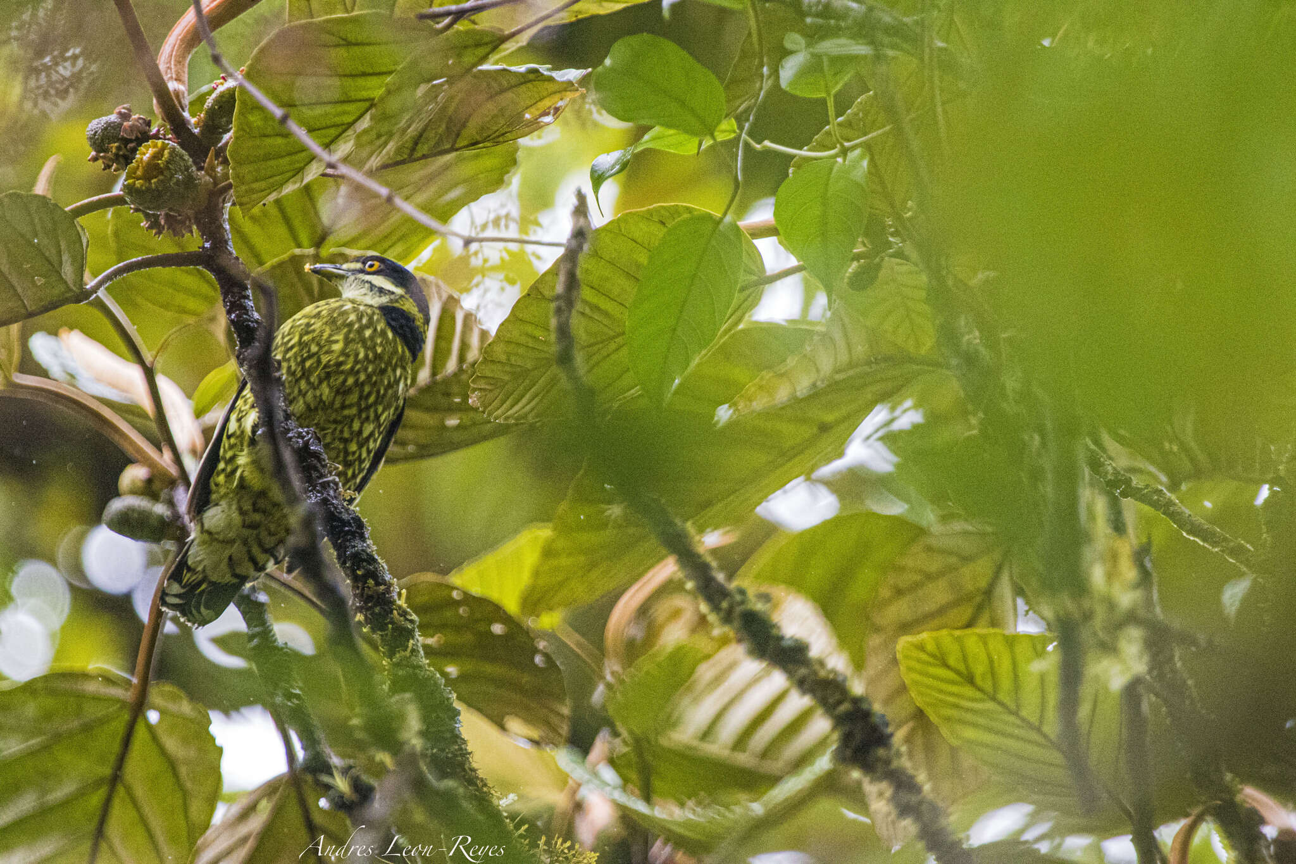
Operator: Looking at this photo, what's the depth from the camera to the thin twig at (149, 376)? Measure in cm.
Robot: about 52.1 cm
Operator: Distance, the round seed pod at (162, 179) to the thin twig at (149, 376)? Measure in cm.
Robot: about 11.0 cm
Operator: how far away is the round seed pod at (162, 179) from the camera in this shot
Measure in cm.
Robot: about 44.2 cm
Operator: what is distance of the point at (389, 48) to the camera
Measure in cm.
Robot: about 44.7 cm
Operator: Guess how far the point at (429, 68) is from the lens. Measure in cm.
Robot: about 44.8 cm
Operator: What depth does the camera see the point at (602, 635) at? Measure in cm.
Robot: about 54.5 cm
